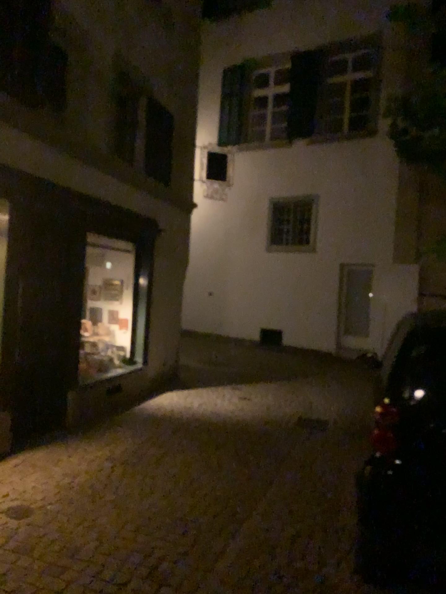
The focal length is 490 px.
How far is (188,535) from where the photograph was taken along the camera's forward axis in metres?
3.17

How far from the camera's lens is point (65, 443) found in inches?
180

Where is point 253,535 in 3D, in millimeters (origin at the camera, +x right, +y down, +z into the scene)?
(206, 1629, 3238)

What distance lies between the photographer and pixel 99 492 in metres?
3.64

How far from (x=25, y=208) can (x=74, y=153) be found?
85 centimetres

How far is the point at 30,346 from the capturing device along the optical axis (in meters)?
4.51

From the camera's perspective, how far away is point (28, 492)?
3.53m

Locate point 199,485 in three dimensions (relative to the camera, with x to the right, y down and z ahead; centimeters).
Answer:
(-18, 158, 396)

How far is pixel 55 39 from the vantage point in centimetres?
436

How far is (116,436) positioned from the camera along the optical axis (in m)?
4.91

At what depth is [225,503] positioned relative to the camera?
3676mm

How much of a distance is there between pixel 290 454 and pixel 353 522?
1.33m

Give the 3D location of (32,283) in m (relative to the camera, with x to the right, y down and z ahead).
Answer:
(-1.75, -0.07, 4.50)

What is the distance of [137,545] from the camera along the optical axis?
301 centimetres

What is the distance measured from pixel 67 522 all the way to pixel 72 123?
353 centimetres
